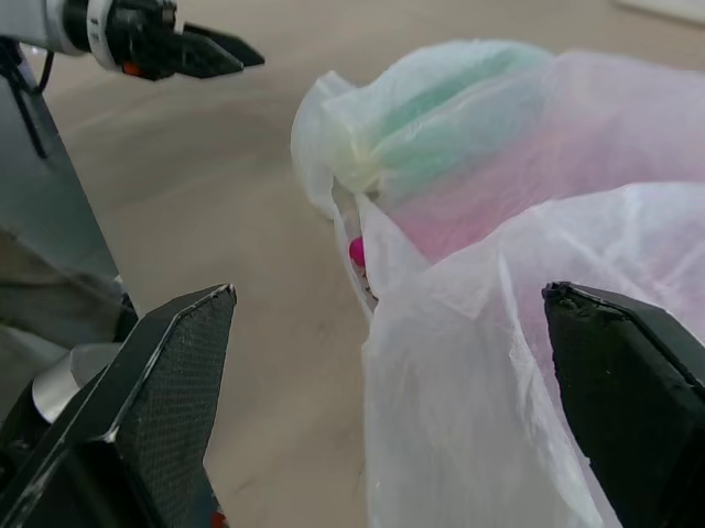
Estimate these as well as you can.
distant one of the point at 247,53, the point at 312,501 ... point at 247,53
distance between the point at 247,53 and the point at 312,501 (metres) ... 0.334
range the point at 80,23 to the point at 572,411 (metres) ... 0.398
the point at 625,322 to the point at 642,388 dist (metres) ... 0.012
measured depth of the point at 572,411 (metres) ... 0.088
viewer distance to the point at 613,382 (metres) ... 0.074
the point at 642,388 distance to camera (metres) ... 0.067
